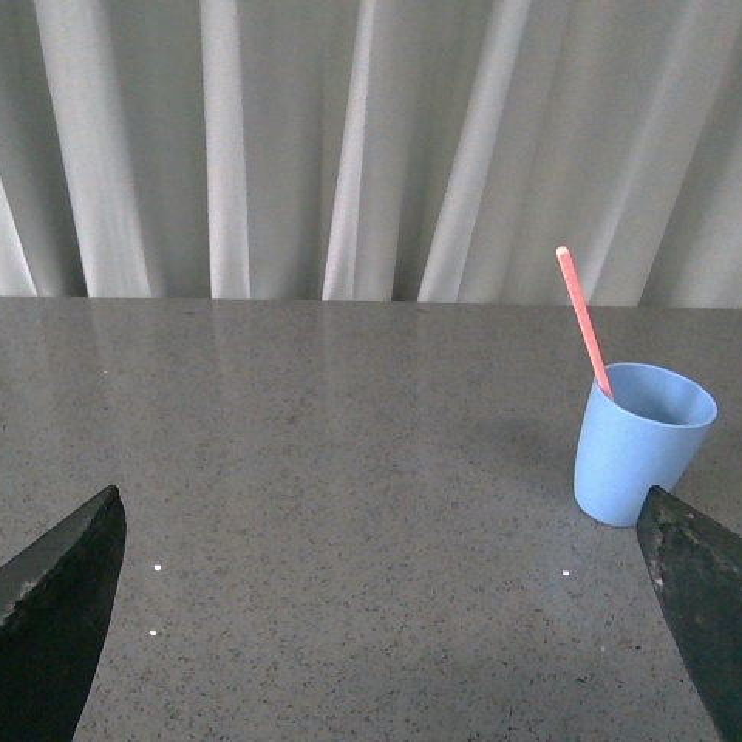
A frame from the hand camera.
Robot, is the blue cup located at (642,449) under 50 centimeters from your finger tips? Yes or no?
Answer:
yes
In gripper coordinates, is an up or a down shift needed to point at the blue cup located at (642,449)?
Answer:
down
